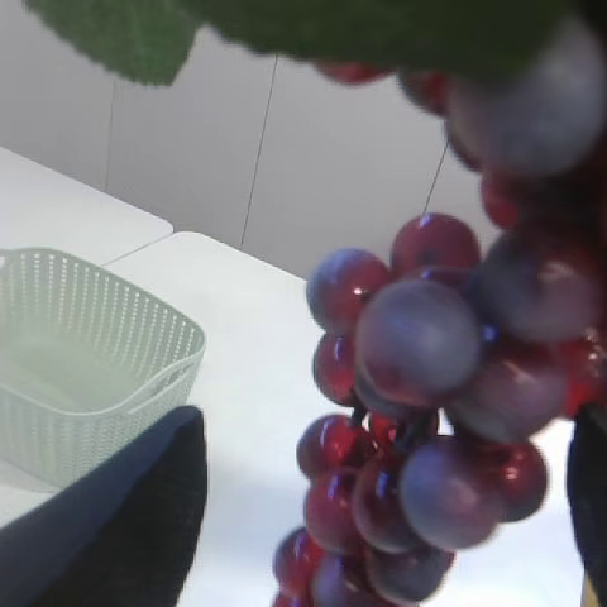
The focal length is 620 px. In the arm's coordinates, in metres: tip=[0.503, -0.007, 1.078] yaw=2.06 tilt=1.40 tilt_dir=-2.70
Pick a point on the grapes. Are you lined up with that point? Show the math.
Grapes: at (452, 367)
Going straight down, the gripper lands at: (387, 446)
Offset right in the image: about 0.000 m
Offset up in the image: about -0.013 m, ignoring height (the point only appears above the landing spot because of the viewpoint)
Image right, in the arm's axes = (cos(yaw), sin(yaw)) = (cos(2.06), sin(2.06)) = (-0.470, 0.883)
Image up, in the arm's axes = (-sin(yaw), cos(yaw)) = (-0.883, -0.470)
Move = offset right * image right + offset up * image up = 0.000 * (-0.470, 0.883) + (-0.013) * (-0.883, -0.470) = (0.011, 0.006) m
Target = tip + move = (0.503, -0.007) + (0.011, 0.006) = (0.514, -0.001) m
Distance to move = sqrt(0.011^2 + 0.006^2) = 0.013 m
Lined up (within 0.02 m)? 0.013 < 0.02, so yes
